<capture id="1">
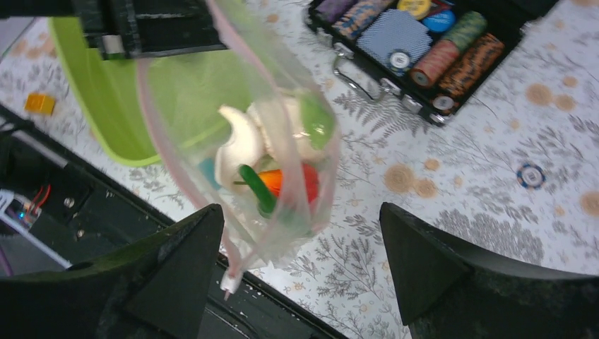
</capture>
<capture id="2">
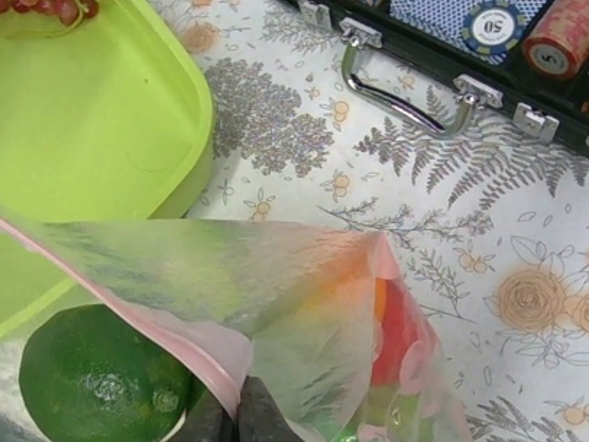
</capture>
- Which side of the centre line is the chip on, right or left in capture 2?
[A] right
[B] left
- [A] right
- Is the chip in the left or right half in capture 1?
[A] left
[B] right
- [B] right
